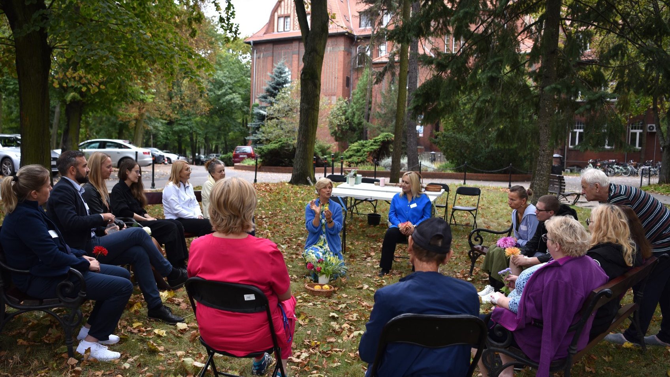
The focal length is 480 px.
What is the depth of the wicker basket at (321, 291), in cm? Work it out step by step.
Opposite edges: (304, 286), (334, 290)
Real size ~ 35.7 cm
Size in the image = sqrt((334 - 304)**2 + (290 - 286)**2) = 30 px
Depth = focal length * real size / size in the image = 480 * 35.7 / 30 = 571.2 cm
